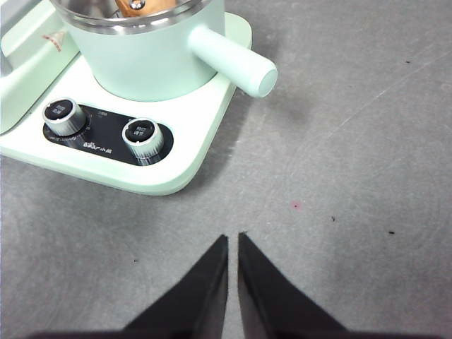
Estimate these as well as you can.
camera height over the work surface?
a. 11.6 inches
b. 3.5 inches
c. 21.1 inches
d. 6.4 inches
a

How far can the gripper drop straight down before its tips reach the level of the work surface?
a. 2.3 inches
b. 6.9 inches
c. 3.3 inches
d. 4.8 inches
b

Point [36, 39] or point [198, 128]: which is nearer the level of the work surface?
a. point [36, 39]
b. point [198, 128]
b

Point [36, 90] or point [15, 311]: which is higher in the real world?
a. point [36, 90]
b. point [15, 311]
a

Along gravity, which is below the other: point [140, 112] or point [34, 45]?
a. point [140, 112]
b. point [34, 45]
a

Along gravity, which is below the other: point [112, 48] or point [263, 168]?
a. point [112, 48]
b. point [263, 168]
b

